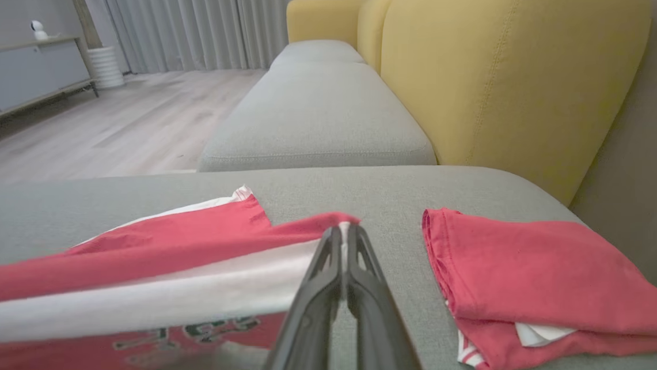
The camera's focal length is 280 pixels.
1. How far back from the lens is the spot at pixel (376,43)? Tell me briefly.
Roughly 158.8 centimeters.
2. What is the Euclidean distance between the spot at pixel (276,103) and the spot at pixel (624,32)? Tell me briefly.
~75.2 centimeters
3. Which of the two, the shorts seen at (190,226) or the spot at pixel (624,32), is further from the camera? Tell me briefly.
the spot at pixel (624,32)
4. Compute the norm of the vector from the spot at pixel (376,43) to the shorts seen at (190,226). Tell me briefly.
About 155.7 centimeters.
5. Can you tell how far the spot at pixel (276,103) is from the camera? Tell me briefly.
It's roughly 84.1 centimeters from the lens.
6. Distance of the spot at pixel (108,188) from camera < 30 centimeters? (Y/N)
N.
